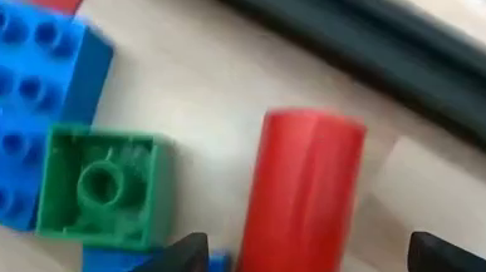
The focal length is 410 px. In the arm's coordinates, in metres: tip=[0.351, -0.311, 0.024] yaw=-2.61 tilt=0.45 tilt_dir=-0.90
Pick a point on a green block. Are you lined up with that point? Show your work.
Green block: pixel (101, 186)
Where the gripper would land: (308, 251)
Gap right in the image: about -0.059 m
Gap up in the image: about 0.017 m
Image right, in the arm's axes = (cos(yaw), sin(yaw)) = (cos(-2.61), sin(-2.61)) = (-0.862, -0.507)
Image up, in the arm's axes = (-sin(yaw), cos(yaw)) = (0.507, -0.862)
Move = gap right * image right + gap up * image up = -0.059 * (-0.862, -0.507) + 0.017 * (0.507, -0.862) = (0.059, 0.015) m
Goal = tip + move = (0.351, -0.311) + (0.059, 0.015) = (0.410, -0.296) m
Length of the move = sqrt(0.059^2 + 0.015^2) = 0.061 m
Lined up (within 0.02 m)? 0.061 >= 0.02, so no
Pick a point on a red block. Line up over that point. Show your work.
Red block: pixel (297, 223)
Where the gripper would land: (308, 251)
Gap right in the image: about -0.003 m
Gap up in the image: about 0.006 m
Image right, in the arm's axes = (cos(yaw), sin(yaw)) = (cos(-2.61), sin(-2.61)) = (-0.862, -0.507)
Image up, in the arm's axes = (-sin(yaw), cos(yaw)) = (0.507, -0.862)
Move = gap right * image right + gap up * image up = -0.003 * (-0.862, -0.507) + 0.006 * (0.507, -0.862) = (0.006, -0.004) m
Goal = tip + move = (0.351, -0.311) + (0.006, -0.004) = (0.357, -0.315) m
Length of the move = sqrt(0.006^2 + (-0.004)^2) = 0.007 m
Lined up before moving (within 0.02 m)? 0.007 < 0.02, so yes
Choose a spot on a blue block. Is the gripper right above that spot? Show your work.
Blue block: pixel (20, 113)
Where the gripper would land: (308, 251)
Gap right in the image: about -0.082 m
Gap up in the image: about 0.038 m
Image right, in the arm's axes = (cos(yaw), sin(yaw)) = (cos(-2.61), sin(-2.61)) = (-0.862, -0.507)
Image up, in the arm's axes = (-sin(yaw), cos(yaw)) = (0.507, -0.862)
Move = gap right * image right + gap up * image up = -0.082 * (-0.862, -0.507) + 0.038 * (0.507, -0.862) = (0.090, 0.009) m
Goal = tip + move = (0.351, -0.311) + (0.090, 0.009) = (0.441, -0.302) m
Length of the move = sqrt(0.090^2 + 0.009^2) = 0.090 m
Lined up (within 0.02 m)? 0.090 >= 0.02, so no
